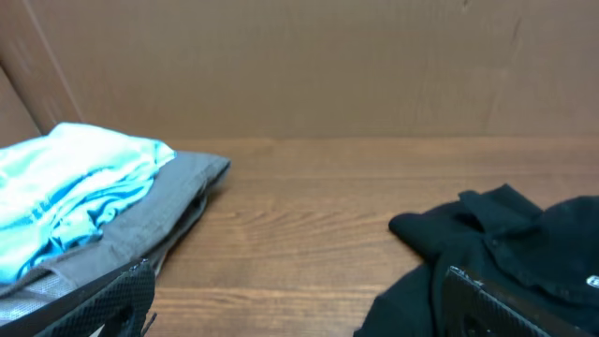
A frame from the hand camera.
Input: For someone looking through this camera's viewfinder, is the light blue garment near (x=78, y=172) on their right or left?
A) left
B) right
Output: A
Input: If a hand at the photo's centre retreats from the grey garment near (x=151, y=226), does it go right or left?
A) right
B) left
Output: A
